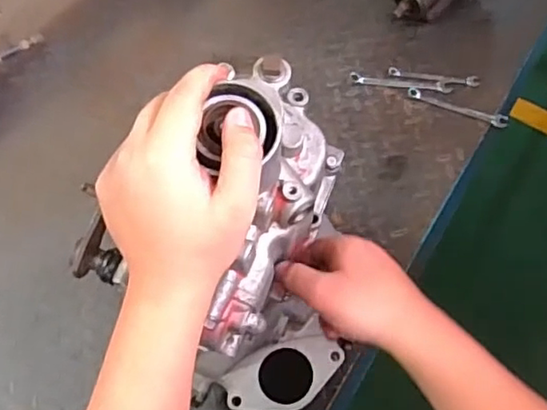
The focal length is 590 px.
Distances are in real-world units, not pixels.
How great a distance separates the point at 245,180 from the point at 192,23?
0.912m

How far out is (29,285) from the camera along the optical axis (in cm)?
94.2

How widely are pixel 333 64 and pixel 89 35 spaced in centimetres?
46.5

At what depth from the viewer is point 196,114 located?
348mm

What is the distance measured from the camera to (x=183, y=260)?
13.51 inches

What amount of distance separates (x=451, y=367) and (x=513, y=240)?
158.7 cm

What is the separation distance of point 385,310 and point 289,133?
0.154 meters

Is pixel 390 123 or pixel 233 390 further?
pixel 390 123

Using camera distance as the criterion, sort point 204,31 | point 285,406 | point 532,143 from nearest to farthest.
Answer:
1. point 285,406
2. point 204,31
3. point 532,143

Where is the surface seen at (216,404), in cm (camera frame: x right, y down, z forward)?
(-7.3, 26.4, 78.3)

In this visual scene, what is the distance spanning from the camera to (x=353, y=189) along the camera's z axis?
0.900m

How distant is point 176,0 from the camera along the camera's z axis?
1.208 metres

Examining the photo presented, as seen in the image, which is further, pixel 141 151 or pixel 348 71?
pixel 348 71

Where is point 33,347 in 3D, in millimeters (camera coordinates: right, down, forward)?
(-342, 207, 889)

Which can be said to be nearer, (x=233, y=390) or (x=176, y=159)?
(x=176, y=159)

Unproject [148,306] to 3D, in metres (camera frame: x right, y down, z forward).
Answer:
(-0.071, 0.059, 0.350)

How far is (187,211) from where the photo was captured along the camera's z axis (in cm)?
33.7

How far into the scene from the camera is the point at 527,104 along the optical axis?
183.5 cm

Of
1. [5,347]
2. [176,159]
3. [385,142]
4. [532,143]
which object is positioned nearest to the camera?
[176,159]

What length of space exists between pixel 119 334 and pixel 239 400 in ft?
1.231

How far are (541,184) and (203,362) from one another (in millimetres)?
1454

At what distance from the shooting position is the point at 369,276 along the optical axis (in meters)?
0.427

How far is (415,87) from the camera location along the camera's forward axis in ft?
3.372
